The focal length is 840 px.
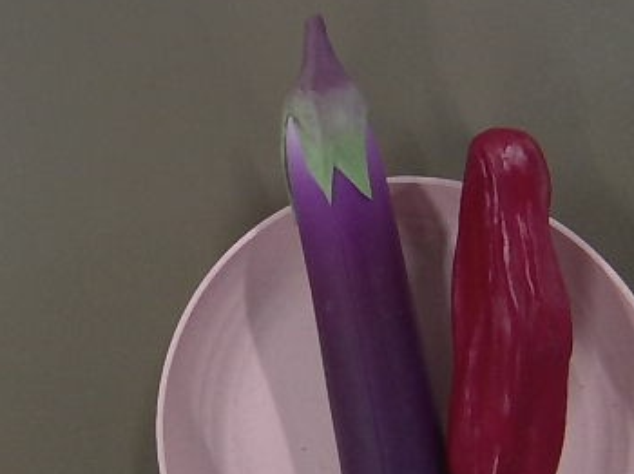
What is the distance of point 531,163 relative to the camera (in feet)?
1.059

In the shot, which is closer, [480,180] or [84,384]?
[480,180]

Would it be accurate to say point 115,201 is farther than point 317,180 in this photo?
Yes

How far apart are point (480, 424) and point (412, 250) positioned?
0.291ft

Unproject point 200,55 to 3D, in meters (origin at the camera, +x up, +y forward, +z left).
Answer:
(0.087, 0.394, 0.055)

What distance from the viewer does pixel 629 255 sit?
372mm

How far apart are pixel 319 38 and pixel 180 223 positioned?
0.110 meters

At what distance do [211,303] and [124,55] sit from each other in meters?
0.133

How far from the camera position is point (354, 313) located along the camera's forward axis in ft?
1.044

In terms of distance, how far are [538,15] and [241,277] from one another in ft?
0.591

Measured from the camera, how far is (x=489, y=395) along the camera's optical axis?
304 millimetres

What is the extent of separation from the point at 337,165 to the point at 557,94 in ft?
0.420

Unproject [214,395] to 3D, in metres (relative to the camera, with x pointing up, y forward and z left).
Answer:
(-0.068, 0.358, 0.044)

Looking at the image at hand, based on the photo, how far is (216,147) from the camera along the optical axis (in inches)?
15.22

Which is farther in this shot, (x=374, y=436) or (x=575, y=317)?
(x=575, y=317)

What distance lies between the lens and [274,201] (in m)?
0.382

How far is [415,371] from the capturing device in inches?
12.71

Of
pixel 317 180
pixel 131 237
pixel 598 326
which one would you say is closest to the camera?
pixel 317 180

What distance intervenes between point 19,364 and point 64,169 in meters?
0.093

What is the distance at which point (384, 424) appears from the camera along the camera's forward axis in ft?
1.042

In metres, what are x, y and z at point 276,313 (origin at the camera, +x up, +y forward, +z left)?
(-0.033, 0.366, 0.018)

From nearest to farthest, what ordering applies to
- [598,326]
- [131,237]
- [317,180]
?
[317,180], [598,326], [131,237]

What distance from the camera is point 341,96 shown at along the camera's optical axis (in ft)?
1.037
